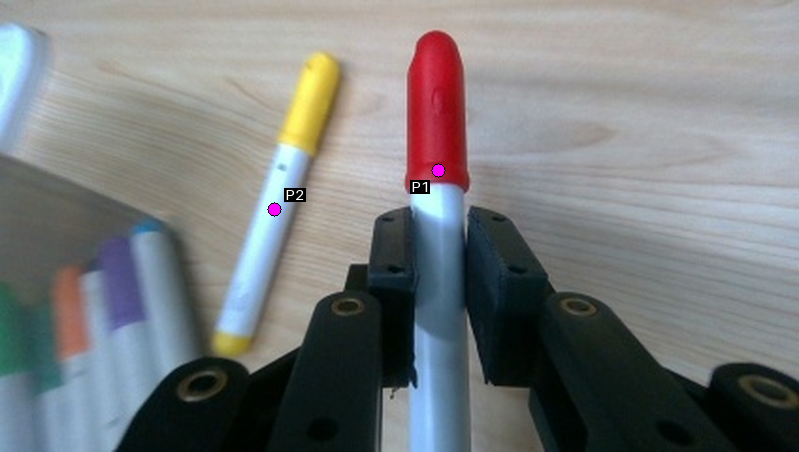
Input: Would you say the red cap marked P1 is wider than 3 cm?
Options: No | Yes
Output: No
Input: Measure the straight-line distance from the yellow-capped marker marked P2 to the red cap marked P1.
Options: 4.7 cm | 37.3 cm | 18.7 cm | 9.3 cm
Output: 9.3 cm
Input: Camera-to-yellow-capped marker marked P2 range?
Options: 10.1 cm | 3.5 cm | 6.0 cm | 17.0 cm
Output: 17.0 cm
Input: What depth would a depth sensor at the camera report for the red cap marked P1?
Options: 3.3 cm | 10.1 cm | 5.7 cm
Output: 10.1 cm
